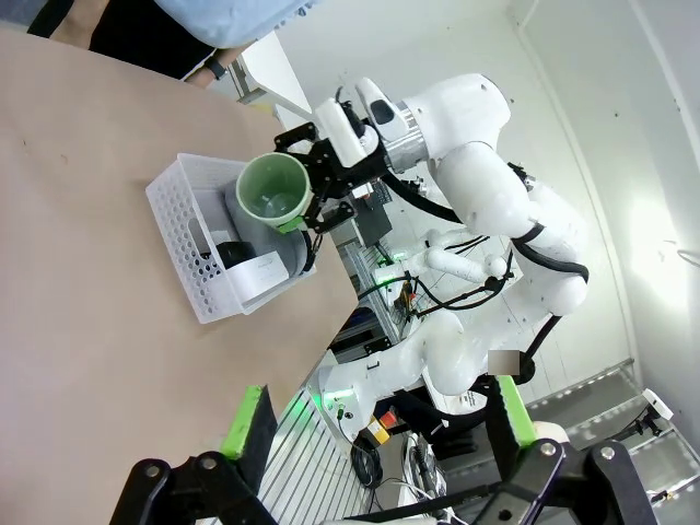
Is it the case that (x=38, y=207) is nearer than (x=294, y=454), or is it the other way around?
(x=38, y=207)

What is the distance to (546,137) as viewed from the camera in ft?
9.912

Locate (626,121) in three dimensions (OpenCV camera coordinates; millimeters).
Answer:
(1939, -1028, 2172)

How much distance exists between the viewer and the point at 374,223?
2.348 m

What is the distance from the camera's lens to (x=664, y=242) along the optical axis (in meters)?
2.215

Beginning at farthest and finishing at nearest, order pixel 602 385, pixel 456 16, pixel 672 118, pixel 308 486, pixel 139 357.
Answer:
pixel 602 385 > pixel 456 16 > pixel 672 118 > pixel 308 486 > pixel 139 357

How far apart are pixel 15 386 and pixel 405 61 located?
3.603 m

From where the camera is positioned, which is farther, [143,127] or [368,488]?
[368,488]

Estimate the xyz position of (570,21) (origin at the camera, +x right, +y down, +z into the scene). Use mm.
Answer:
(1627, -1823, 2196)

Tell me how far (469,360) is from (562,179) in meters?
2.898

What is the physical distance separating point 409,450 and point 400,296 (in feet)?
5.146

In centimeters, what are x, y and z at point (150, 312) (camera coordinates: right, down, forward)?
(-22.3, 4.9, 40.5)

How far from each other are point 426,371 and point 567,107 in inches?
116.68

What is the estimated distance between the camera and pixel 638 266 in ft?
8.741

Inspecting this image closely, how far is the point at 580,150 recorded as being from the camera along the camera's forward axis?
2.946 metres

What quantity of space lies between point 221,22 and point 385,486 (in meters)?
1.201

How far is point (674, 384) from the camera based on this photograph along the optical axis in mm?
2437

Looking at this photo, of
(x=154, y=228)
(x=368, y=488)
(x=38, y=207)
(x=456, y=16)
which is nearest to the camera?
(x=38, y=207)

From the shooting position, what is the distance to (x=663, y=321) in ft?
8.113

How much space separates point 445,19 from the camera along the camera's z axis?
9.385 feet

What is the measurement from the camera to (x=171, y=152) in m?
0.545

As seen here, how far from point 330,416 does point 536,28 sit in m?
3.381

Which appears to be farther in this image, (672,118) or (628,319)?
(628,319)
